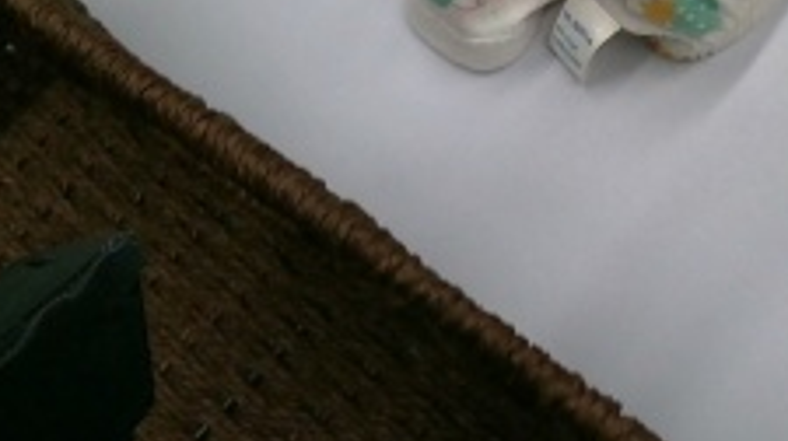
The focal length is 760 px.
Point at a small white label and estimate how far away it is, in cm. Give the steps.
Location: (583, 26)
Edges: (562, 60), (597, 7)
Span in pixels = sqrt((597 - 562)**2 + (60 - 7)**2) = 64 px
Actual span ~ 2.1 cm
Depth = focal length * actual span / span in pixels = 760 * 2.1 / 64 = 24.9 cm
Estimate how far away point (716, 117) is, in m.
0.256
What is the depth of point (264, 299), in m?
0.250
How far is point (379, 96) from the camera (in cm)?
27.5
